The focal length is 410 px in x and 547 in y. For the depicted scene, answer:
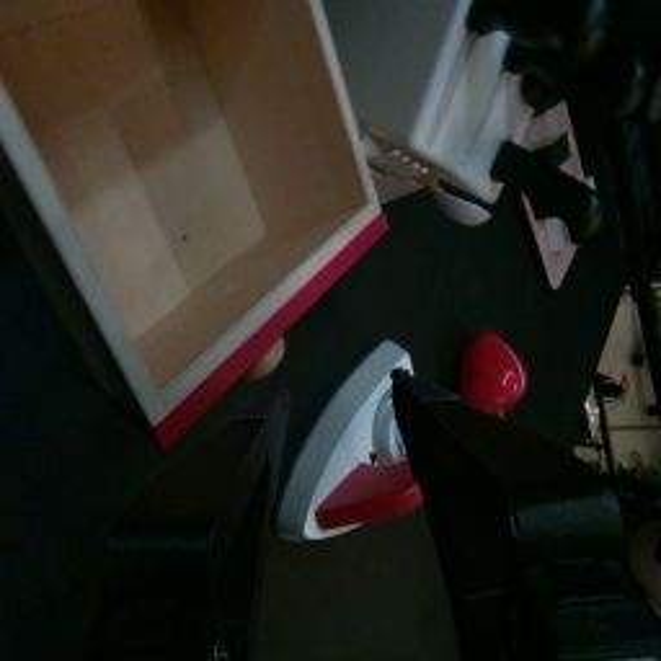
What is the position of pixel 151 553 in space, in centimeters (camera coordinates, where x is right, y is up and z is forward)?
(-3.1, -2.8, 6.8)

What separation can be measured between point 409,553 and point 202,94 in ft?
0.82

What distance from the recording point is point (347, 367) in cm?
24.1

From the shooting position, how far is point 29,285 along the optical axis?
0.15 metres

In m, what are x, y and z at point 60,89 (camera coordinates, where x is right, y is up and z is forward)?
(-0.102, 0.069, 0.150)

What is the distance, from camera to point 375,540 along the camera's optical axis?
10.36 inches

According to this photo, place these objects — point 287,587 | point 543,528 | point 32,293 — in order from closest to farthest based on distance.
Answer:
point 543,528
point 32,293
point 287,587

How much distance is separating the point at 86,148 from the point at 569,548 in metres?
0.18

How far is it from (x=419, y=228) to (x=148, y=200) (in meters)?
0.17

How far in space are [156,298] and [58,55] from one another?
0.247 ft

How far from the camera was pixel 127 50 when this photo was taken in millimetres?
162

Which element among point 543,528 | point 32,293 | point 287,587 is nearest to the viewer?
point 543,528

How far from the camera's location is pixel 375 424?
0.23 meters

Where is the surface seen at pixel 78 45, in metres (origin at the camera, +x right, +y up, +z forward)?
(-0.096, 0.083, 0.153)

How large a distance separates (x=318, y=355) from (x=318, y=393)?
1.6 cm

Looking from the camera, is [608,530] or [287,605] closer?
[608,530]

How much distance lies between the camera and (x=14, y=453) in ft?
0.49

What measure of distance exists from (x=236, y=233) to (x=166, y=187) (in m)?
0.03

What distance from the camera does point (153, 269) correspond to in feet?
0.56

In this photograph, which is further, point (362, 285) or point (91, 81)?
point (362, 285)

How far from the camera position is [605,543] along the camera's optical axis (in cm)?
7.2

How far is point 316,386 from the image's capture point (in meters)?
0.23

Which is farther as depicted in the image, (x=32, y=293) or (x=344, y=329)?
(x=344, y=329)
